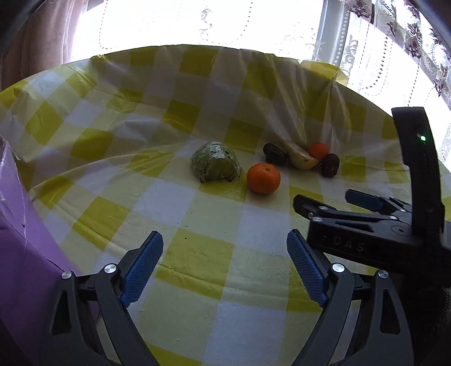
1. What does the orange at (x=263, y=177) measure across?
0.04 m.
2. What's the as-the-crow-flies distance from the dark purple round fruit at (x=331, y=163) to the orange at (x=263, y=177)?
0.15 m.
